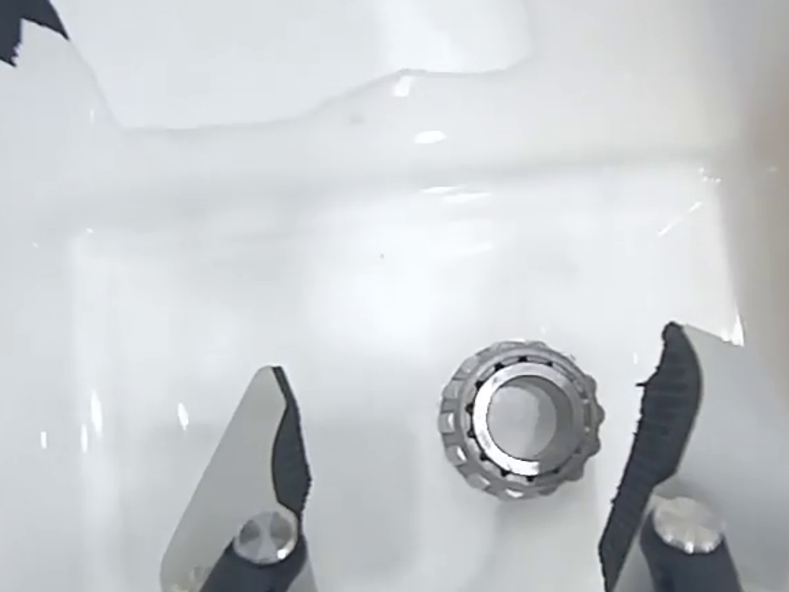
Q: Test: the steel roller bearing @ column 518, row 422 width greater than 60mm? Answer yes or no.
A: no
